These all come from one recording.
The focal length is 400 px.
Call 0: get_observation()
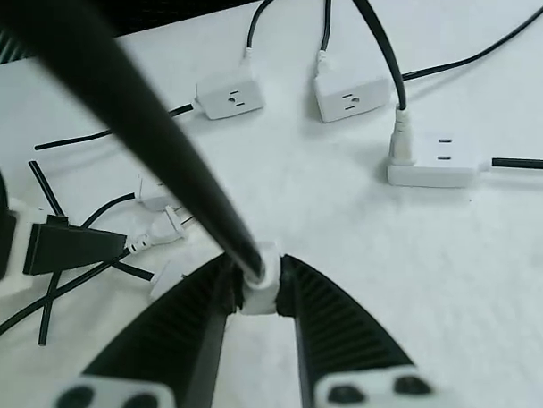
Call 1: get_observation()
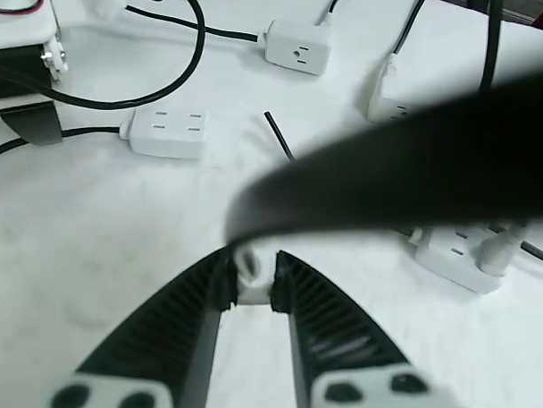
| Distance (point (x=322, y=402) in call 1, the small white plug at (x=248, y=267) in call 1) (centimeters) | 5.8 |
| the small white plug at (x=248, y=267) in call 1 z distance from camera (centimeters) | 12.7 |
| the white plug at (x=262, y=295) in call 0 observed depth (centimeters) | 12.1 |
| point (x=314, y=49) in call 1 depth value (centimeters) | 29.7 |
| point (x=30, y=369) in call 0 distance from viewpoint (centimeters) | 26.0 |
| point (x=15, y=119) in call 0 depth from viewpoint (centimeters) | 39.8 |
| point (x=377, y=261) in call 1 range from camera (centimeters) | 25.3 |
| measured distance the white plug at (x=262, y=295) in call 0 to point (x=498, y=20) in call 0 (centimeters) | 29.4 |
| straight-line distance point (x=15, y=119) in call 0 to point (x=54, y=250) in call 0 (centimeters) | 26.2 |
